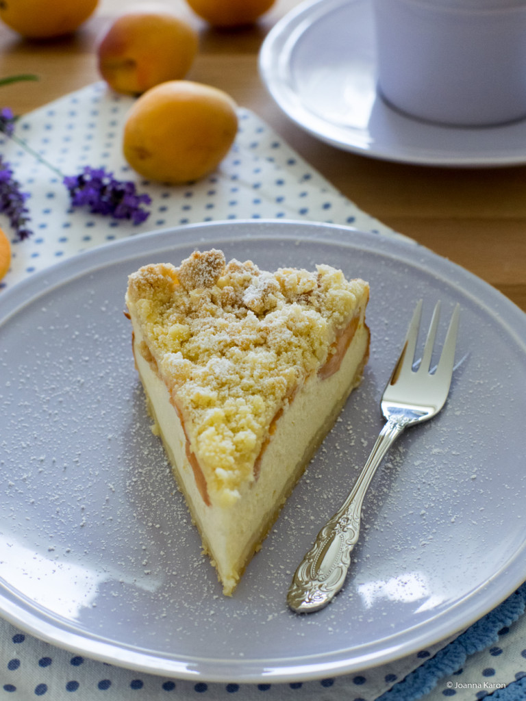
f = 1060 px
| the slice of cake compared to the lavender sprig at pixel (107, 195), nearer | slice of cake |
| the silver fork camera range (m) | 0.370 |
| the apricot at pixel (179, 131) range from camera (m) | 0.464 |
